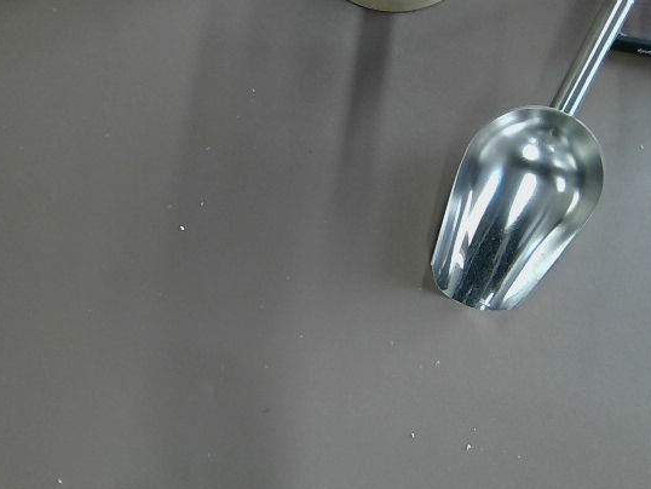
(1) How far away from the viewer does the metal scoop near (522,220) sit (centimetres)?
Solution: 39.5 cm
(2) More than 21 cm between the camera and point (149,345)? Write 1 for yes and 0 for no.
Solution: 1
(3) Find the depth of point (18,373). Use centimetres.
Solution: 40.4 cm
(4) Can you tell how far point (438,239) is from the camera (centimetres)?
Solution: 40.5 cm
